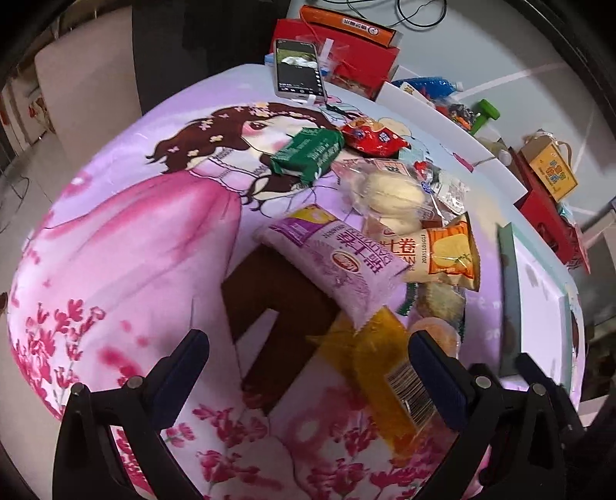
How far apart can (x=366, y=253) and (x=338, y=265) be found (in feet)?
0.067

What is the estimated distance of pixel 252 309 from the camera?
0.522 ft

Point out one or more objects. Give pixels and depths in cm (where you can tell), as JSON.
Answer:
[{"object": "clear yellow packet", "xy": [381, 369]}, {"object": "phone", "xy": [298, 69], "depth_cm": 28.4}, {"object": "green packet", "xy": [308, 152], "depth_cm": 19.5}, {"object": "pink cartoon tablecloth", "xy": [115, 249], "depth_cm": 14.4}, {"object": "purple packet", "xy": [338, 261], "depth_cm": 13.9}]

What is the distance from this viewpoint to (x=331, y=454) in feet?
0.415

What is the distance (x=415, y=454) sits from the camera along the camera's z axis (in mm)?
134

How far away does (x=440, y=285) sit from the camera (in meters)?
0.182

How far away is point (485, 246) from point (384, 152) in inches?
7.49

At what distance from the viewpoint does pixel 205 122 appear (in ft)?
0.713

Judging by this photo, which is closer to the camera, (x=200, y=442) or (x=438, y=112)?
(x=200, y=442)

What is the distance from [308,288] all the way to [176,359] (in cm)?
11.4

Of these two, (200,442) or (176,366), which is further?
(200,442)

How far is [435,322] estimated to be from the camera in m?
0.169

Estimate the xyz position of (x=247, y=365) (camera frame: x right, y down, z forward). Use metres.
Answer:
(-0.039, 0.066, 0.143)

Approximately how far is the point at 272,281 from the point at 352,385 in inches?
3.78

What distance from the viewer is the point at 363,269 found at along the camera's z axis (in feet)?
0.449

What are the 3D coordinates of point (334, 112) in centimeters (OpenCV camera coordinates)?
(4.0, -22.2, 29.2)

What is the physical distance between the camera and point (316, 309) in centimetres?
17.0

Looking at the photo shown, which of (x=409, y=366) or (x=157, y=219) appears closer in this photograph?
(x=409, y=366)
